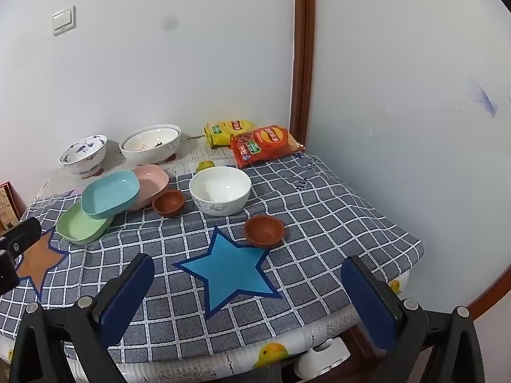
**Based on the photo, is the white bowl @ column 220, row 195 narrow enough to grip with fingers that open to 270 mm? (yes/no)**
Yes

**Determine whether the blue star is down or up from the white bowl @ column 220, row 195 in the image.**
Down

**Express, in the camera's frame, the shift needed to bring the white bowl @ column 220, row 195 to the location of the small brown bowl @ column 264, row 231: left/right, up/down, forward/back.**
Right 88 mm, down 66 mm and back 72 mm

